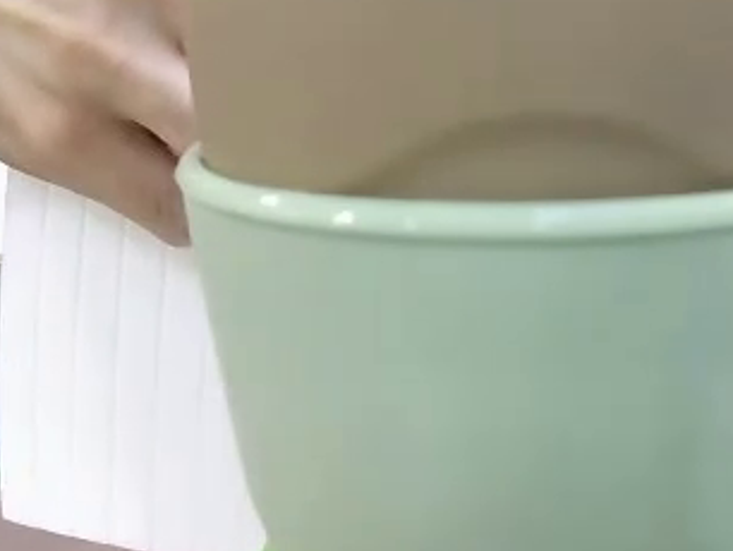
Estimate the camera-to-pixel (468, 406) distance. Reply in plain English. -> About 6.8 centimetres from the camera.
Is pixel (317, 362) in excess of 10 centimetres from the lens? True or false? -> False
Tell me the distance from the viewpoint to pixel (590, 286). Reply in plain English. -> It's about 6.2 centimetres away.
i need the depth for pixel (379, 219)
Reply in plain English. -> It's about 6.5 centimetres away.
